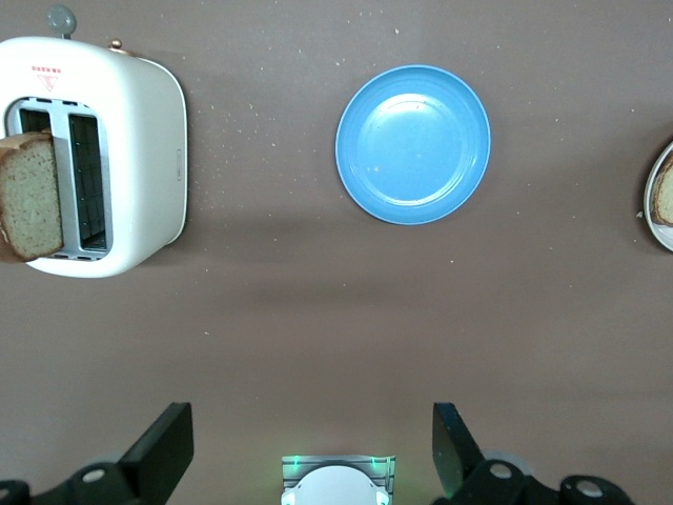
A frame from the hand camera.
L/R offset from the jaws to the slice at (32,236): left 25.9 centimeters
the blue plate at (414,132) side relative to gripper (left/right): right
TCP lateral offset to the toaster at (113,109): left 19.3 centimeters
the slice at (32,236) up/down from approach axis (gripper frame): up 6.4 centimeters
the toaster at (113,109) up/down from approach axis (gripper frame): up 17.6 centimeters
